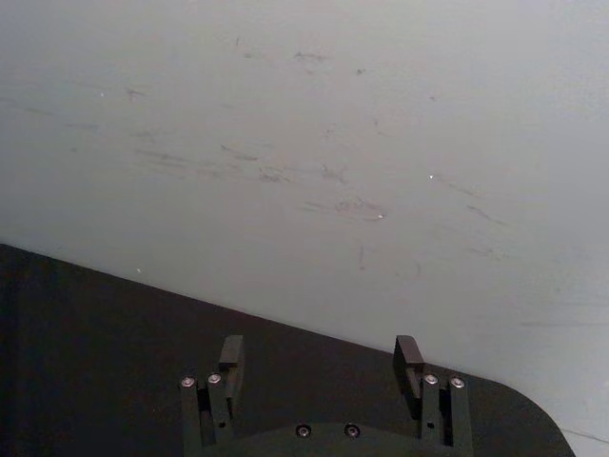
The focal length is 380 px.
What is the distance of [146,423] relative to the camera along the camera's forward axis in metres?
0.298

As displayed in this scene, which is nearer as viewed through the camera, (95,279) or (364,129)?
(364,129)

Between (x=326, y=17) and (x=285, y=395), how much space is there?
347 millimetres

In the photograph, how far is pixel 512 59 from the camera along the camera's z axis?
12.50 inches

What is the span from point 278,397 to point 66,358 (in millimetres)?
195

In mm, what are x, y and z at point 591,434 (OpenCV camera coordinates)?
(339, 241, 437)

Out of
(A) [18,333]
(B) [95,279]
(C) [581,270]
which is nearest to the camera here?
(A) [18,333]

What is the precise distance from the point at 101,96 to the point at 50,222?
175mm

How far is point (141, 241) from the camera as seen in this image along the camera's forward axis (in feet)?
1.454

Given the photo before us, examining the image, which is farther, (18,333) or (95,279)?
(95,279)

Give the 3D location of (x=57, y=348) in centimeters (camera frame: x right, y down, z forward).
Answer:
(-22.6, 11.1, 34.2)

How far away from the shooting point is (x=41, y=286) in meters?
0.408

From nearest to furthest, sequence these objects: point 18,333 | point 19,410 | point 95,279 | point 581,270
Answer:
point 19,410
point 18,333
point 581,270
point 95,279

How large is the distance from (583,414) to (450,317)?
0.654 ft

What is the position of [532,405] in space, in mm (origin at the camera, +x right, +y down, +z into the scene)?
(246, 189, 397)

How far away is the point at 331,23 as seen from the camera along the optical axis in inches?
13.06

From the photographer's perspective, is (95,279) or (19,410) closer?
(19,410)

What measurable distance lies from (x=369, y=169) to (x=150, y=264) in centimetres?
28.1

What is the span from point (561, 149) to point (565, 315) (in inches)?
7.01

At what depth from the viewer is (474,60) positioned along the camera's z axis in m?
0.322

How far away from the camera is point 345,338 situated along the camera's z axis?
442mm

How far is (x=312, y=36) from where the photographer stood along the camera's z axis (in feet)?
1.109

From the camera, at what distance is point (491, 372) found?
429 millimetres
